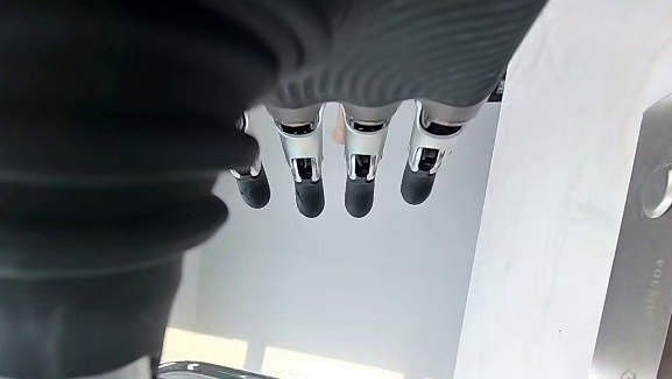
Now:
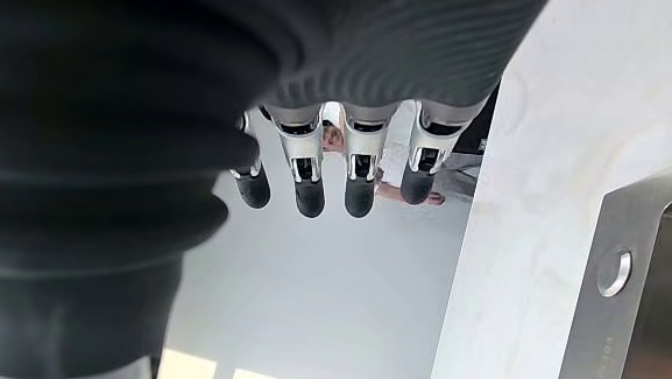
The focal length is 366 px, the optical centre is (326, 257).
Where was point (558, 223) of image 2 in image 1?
[592, 154]
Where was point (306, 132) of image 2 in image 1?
on the gripper
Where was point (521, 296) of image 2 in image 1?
[554, 238]
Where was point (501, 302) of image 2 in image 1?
[532, 248]
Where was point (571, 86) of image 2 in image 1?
[595, 5]
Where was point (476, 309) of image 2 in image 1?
[506, 260]
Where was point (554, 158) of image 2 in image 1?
[583, 85]
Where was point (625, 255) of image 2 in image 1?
out of view
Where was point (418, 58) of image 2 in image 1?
on the gripper
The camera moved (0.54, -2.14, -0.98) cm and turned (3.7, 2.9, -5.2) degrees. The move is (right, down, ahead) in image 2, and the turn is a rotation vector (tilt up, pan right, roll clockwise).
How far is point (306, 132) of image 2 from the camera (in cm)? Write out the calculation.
In image 1: it moves with the camera, so can't triangulate
Estimated depth ≈ 13.9 cm
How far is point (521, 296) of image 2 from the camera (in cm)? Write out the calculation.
In image 1: (554, 238)
Lens distortion: small
Corrected for the turn = (554, 238) rotated by (-3.7, -2.9, 5.2) degrees = (529, 281)
Parallax in y = 281 - 296 = -15 px
Pixels from centre = 281 - 257 = 24 px
Depth = (focal length * move down - pixels from centre * move ahead) / parallax = (366 * (-2.14) - 24 * (-0.98)) / (-15) = (-783.24 - (-23.52)) / (-15) = -759.72 / (-15) = 50.6 cm
